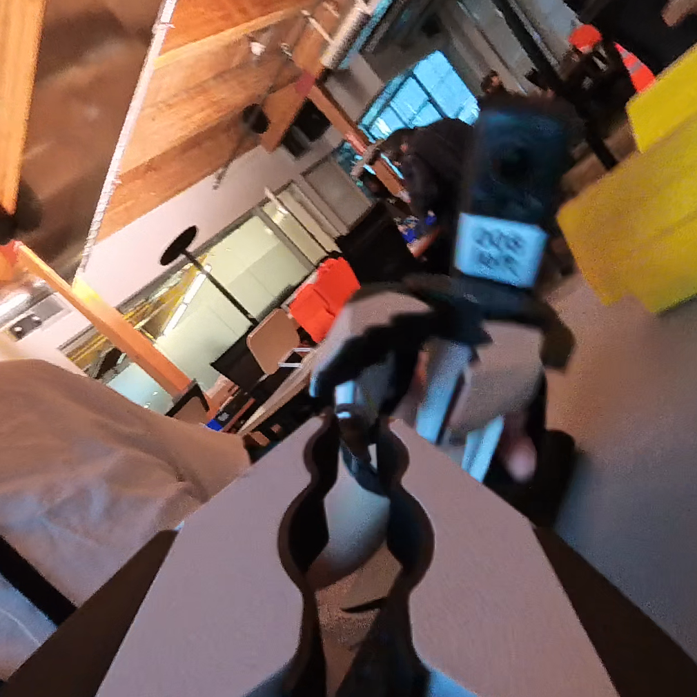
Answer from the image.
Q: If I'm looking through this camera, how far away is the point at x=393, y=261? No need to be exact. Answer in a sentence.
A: Relative to the camera, the point at x=393, y=261 sits at a depth of 269 cm.
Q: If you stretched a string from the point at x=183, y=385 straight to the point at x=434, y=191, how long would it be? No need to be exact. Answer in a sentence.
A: In the real scene, the point at x=183, y=385 and the point at x=434, y=191 are separated by 294 cm, point to point.
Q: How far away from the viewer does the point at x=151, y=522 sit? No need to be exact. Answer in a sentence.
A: The distance from the camera to the point at x=151, y=522 is 36 cm.
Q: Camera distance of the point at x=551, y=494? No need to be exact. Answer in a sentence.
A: In camera coordinates, the point at x=551, y=494 has a depth of 29 cm.
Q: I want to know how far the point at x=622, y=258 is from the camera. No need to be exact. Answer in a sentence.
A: Measured from the camera, the point at x=622, y=258 is 38 cm away.
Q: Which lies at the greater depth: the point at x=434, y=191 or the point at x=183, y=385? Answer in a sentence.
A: Of the point at x=434, y=191 and the point at x=183, y=385, the camera is farther from the point at x=183, y=385.
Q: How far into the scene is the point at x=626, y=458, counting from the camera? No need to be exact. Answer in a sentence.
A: The scene depth at the point at x=626, y=458 is 28 cm.
